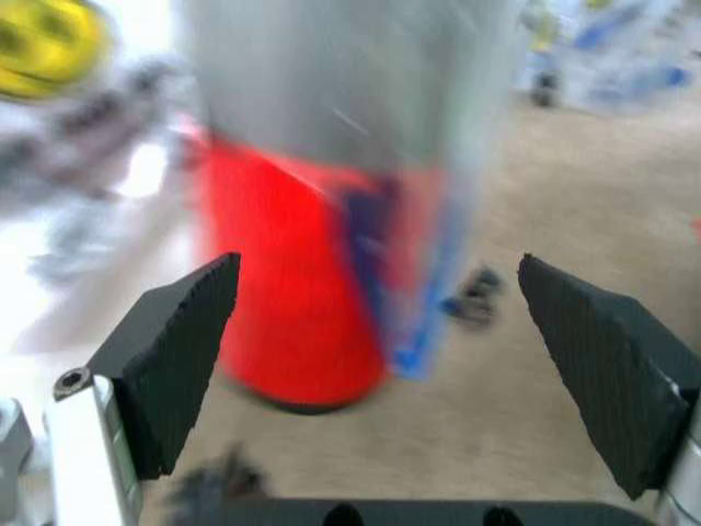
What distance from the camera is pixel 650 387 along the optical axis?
0.07 metres

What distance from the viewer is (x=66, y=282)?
325 millimetres

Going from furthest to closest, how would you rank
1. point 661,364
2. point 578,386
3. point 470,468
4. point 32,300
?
point 470,468, point 32,300, point 578,386, point 661,364

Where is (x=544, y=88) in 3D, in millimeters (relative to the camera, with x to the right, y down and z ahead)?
(457, -314, 828)

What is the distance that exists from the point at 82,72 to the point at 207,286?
0.36 meters

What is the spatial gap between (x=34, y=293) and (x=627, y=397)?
0.40m

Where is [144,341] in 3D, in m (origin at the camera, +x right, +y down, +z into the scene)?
(-0.046, 0.013, 0.079)

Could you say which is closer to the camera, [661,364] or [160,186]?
[661,364]

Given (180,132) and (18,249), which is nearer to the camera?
(18,249)

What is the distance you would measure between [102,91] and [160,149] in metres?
0.07

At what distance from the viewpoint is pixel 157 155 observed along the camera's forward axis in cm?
41.2

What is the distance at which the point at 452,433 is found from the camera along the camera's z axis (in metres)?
0.41

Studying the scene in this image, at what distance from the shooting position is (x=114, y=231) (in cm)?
38.2

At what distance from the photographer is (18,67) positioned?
1.004ft

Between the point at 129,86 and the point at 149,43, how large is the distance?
0.04m

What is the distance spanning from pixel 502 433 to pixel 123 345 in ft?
1.36

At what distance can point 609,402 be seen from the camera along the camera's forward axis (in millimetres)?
86

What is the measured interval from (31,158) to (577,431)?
1.919ft

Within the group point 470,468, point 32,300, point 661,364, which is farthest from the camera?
point 470,468

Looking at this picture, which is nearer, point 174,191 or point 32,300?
point 32,300

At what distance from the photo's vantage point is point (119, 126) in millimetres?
376

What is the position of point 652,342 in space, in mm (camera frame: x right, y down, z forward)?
(68, 13, 79)

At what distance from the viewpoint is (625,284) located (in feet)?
1.67
